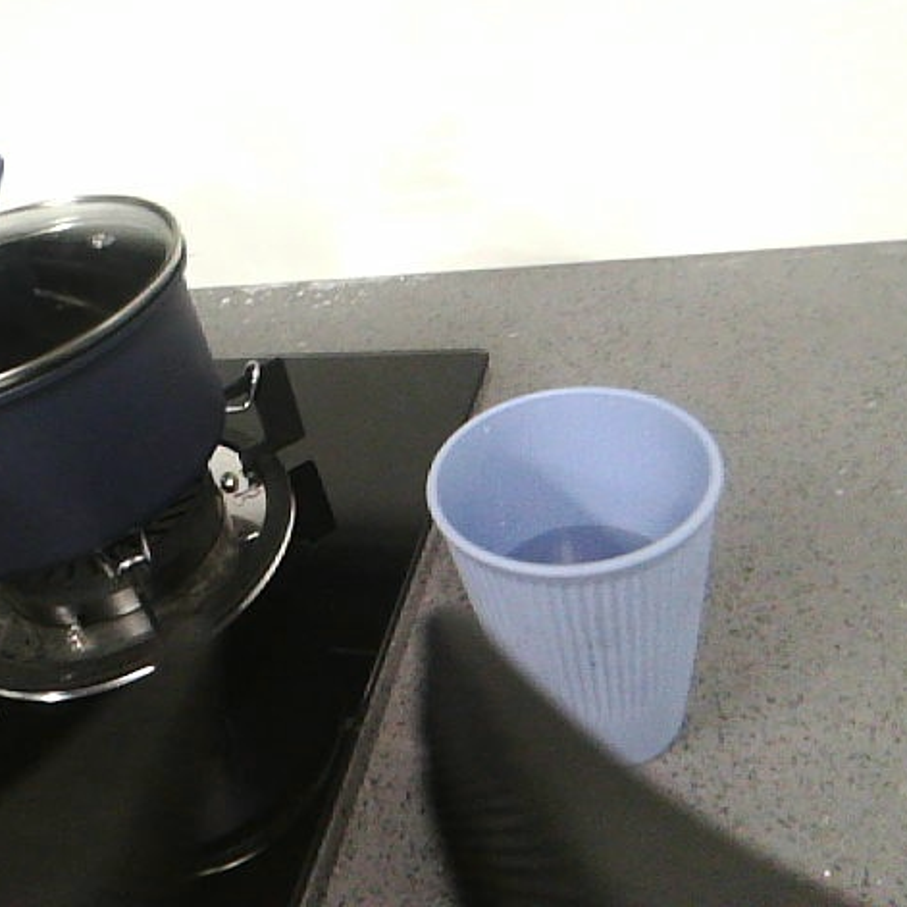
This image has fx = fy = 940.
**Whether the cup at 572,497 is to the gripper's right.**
yes

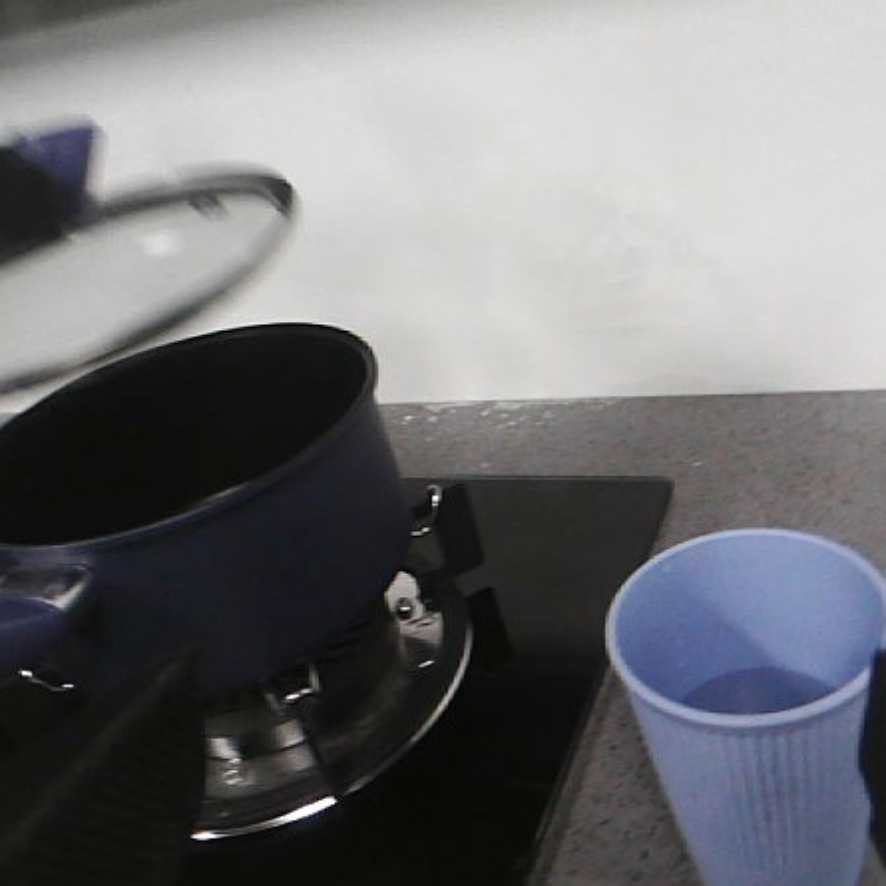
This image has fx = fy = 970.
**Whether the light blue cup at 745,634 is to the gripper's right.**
yes

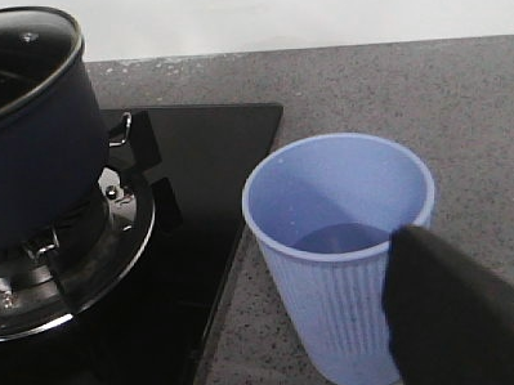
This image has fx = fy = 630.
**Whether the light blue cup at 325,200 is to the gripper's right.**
yes

